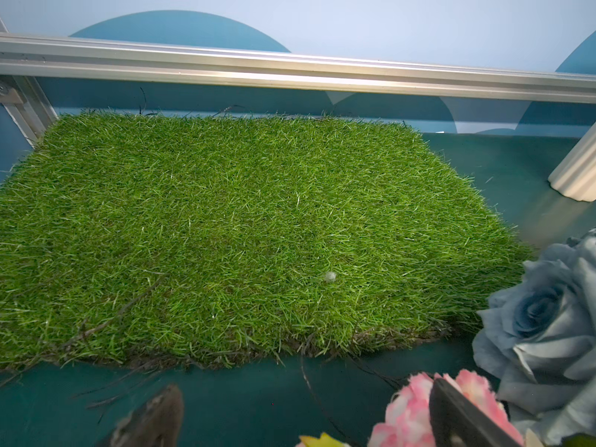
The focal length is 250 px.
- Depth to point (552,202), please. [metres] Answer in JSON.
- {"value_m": 0.302}
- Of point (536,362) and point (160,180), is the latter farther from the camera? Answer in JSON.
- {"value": true}
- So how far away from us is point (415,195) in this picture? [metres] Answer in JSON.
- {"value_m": 0.272}
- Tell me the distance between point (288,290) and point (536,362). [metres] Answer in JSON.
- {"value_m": 0.139}
